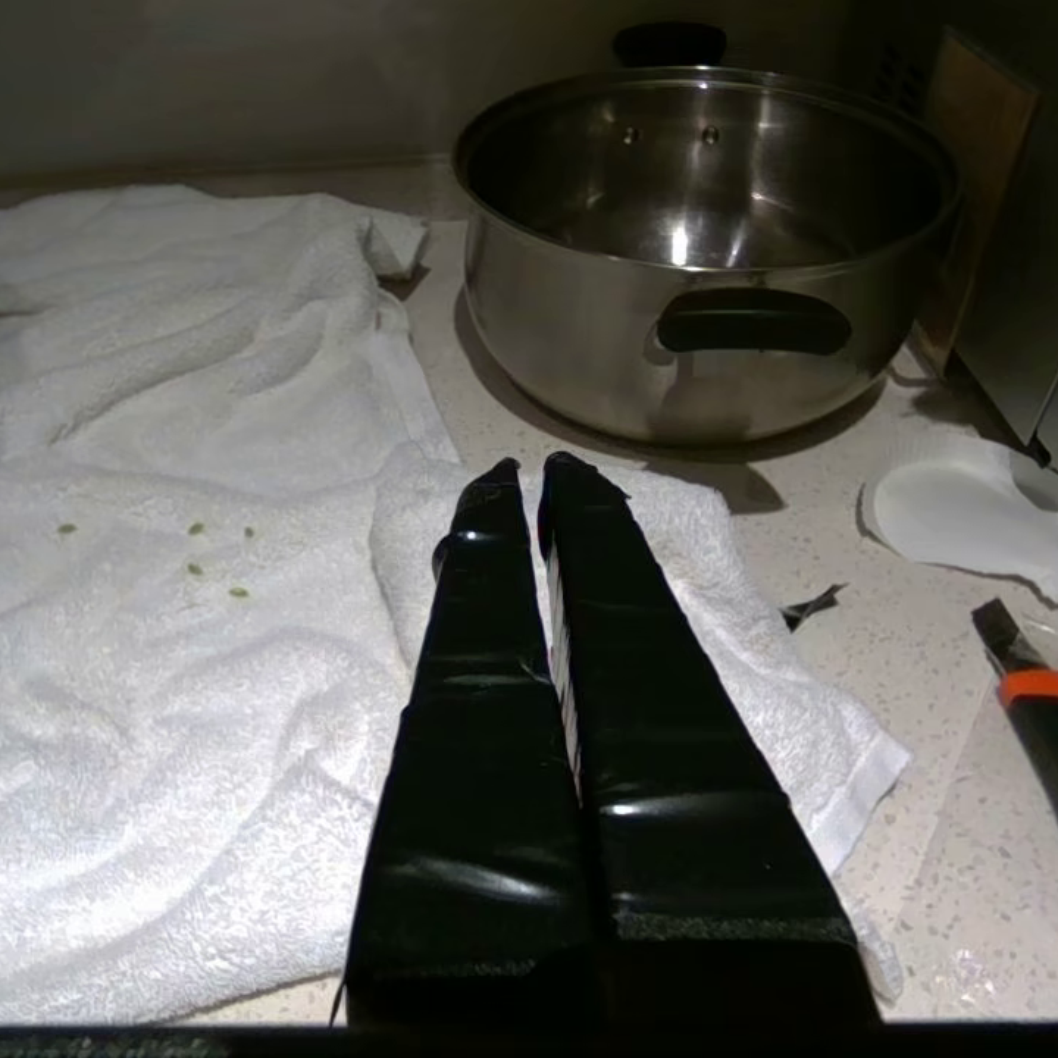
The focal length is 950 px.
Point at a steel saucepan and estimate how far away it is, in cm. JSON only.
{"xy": [719, 203], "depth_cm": 58.4}
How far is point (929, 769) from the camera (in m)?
0.360
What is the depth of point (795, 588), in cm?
42.3
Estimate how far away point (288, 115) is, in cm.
65.1
